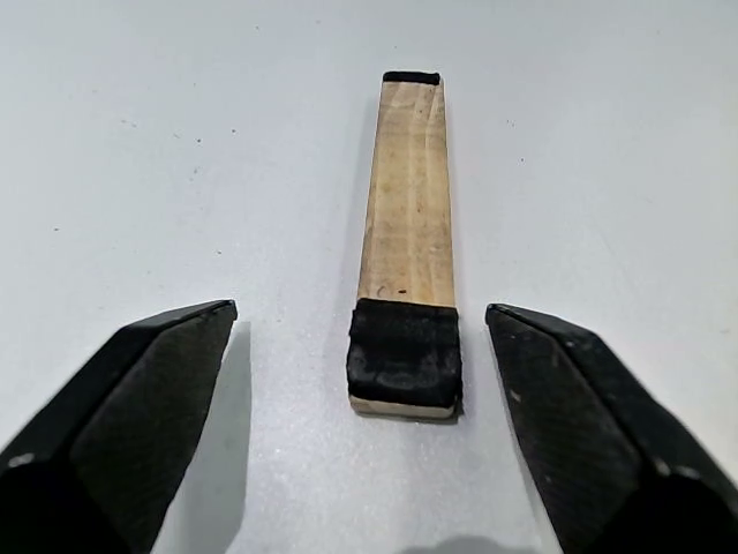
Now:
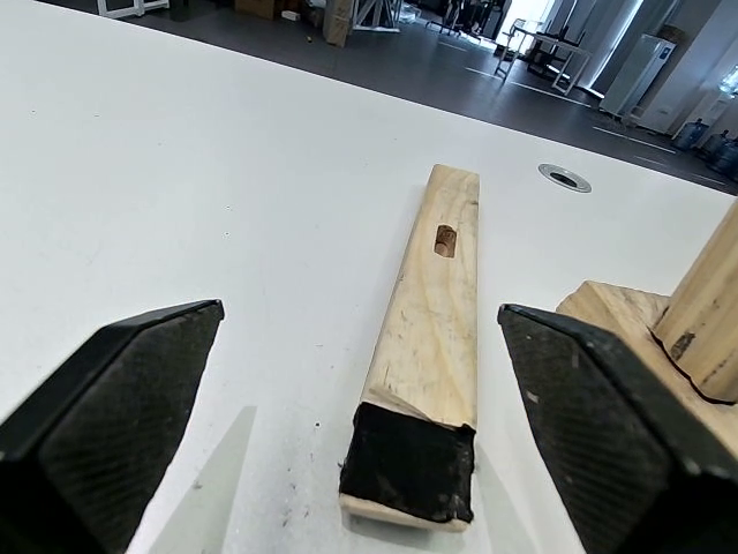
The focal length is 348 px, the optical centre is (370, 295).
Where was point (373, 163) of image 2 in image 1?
[651, 24]
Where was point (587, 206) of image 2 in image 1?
out of view
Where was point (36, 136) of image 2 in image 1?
[260, 59]
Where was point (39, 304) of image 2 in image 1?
[341, 269]
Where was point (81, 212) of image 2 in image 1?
[341, 151]
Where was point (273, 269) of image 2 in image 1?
[582, 207]
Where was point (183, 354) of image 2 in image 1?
on the gripper
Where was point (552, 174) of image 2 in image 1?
out of view
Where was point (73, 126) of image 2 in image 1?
[290, 39]
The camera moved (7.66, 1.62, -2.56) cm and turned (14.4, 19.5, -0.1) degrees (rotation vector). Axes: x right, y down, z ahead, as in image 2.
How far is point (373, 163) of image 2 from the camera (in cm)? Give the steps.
Match in image 1: (651, 24)
Lens distortion: small
Corrected for the turn = (651, 24) rotated by (-14.4, -19.5, 0.1) degrees = (472, 174)
Shift in x = 472 - 373 = 99 px
Pixels from centre = 472 - 370 = 102 px
Depth = (focal length * move right - pixels from centre * move ahead) / shift = (348 * 7.66 - 102 * (-2.56)) / 99 = (2665.68 - (-261.12)) / 99 = 2926.8 / 99 = 29.6 cm
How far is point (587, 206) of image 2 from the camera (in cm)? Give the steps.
Match in image 1: out of view, so can't triangulate
Estimated depth: about 33.9 cm
